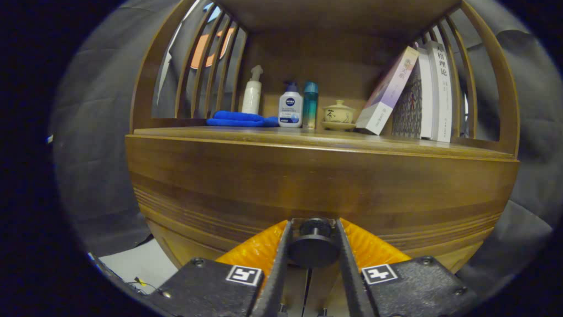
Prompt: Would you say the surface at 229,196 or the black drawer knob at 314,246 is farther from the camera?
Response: surface at 229,196

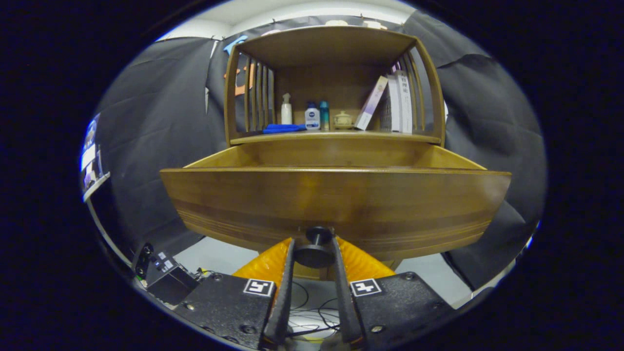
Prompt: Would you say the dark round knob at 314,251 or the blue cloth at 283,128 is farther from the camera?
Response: blue cloth

